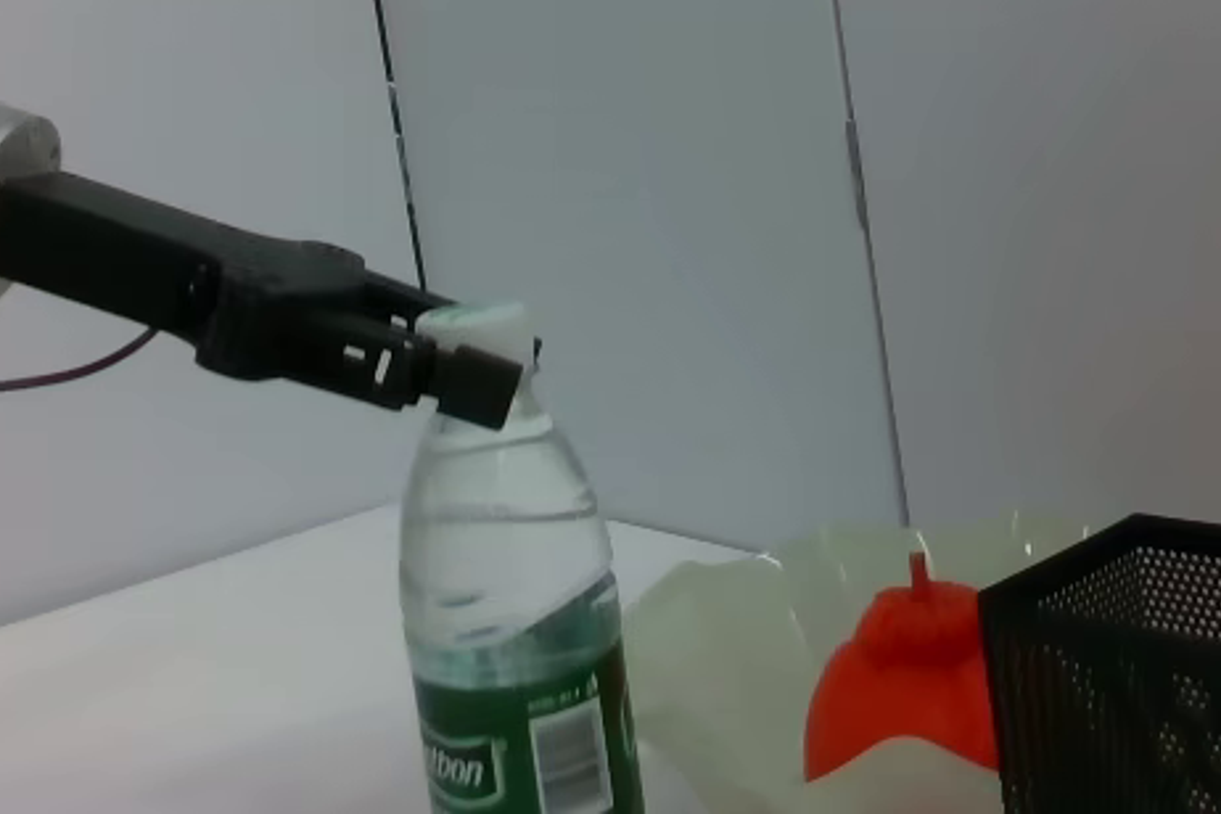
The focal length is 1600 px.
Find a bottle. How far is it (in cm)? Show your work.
Location: (508, 588)
Edges: (401, 577), (611, 552)
Apparent span = sqrt((611 - 401)^2 + (577 - 552)^2) = 211 px
Actual span ≈ 6.0 cm
Distance = focal length * actual span / apparent span = 1600 * 6.0 / 211 = 45.5 cm
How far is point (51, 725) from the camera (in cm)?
71.3
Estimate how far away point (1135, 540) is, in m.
0.436
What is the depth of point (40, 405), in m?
0.896
